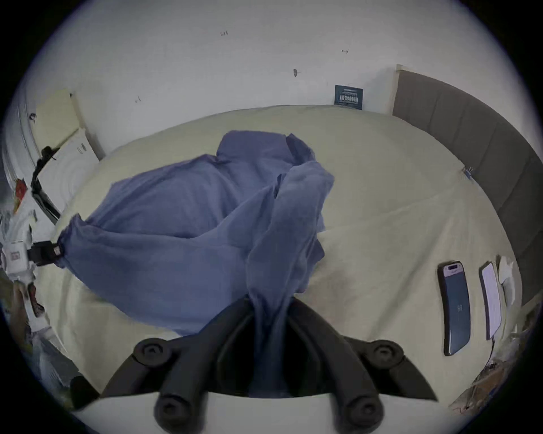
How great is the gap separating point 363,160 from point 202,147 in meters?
0.441

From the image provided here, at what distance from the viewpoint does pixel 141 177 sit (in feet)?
1.077

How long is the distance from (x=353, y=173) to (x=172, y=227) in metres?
0.339

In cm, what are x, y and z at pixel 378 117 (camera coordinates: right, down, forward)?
(50.6, -47.3, 55.3)

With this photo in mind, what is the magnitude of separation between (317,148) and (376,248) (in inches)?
10.61

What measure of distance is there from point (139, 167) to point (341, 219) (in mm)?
630

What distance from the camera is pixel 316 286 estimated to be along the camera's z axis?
17.1cm

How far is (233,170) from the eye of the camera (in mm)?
280

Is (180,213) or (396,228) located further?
(180,213)

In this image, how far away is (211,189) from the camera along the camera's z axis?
0.847 feet

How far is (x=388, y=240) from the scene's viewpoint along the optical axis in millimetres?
192

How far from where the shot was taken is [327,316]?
0.148 meters

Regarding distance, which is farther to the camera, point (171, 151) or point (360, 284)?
point (171, 151)

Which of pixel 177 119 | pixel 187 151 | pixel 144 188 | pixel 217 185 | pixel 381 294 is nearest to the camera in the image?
pixel 381 294

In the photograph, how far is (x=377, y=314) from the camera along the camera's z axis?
138 millimetres

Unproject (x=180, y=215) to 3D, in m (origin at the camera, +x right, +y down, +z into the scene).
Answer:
(-0.148, -0.003, 0.234)

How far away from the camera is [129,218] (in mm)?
237

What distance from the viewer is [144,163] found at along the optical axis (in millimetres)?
441

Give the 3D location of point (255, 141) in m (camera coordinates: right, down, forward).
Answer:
(-0.033, -0.156, 0.304)

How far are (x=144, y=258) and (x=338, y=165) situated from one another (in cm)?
38.6

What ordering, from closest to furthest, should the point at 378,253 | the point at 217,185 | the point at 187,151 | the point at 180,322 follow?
the point at 180,322
the point at 378,253
the point at 217,185
the point at 187,151

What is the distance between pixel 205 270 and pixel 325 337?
0.495 ft
